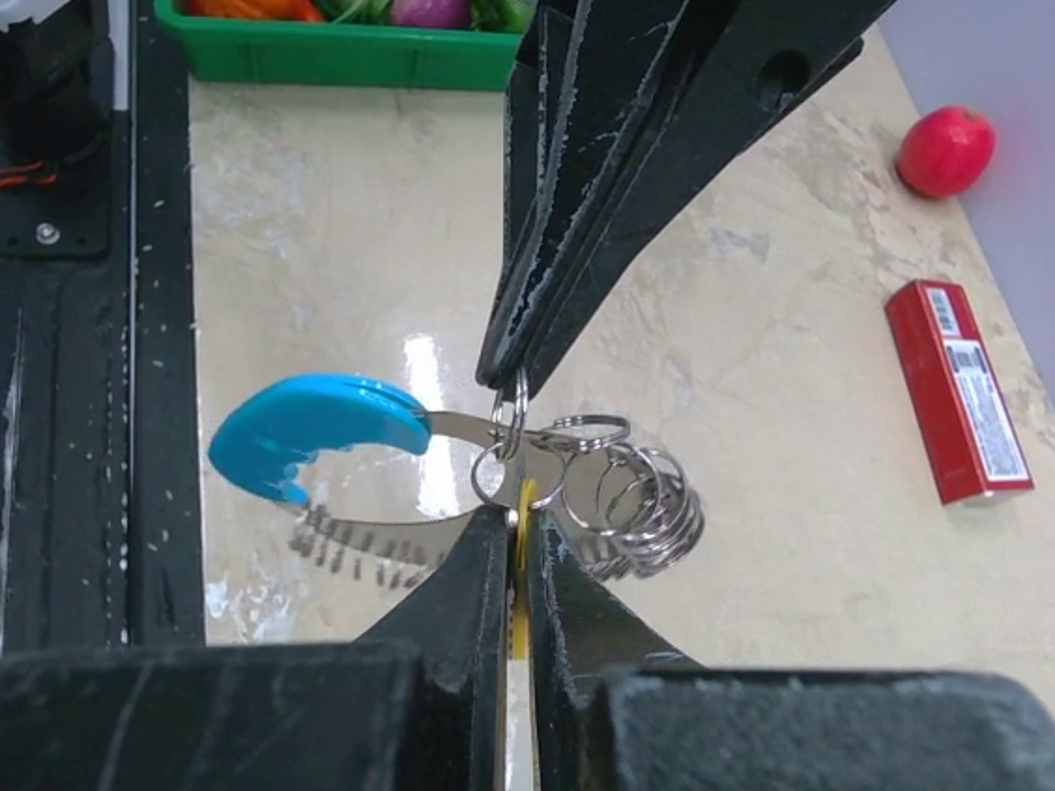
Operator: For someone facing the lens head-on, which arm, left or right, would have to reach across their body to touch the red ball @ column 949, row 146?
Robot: right
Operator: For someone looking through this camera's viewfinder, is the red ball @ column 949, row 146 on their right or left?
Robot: right
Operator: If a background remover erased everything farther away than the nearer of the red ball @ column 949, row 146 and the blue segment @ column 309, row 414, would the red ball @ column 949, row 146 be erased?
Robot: yes
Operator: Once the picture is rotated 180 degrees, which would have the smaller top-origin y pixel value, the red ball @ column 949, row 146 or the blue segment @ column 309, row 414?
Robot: the blue segment
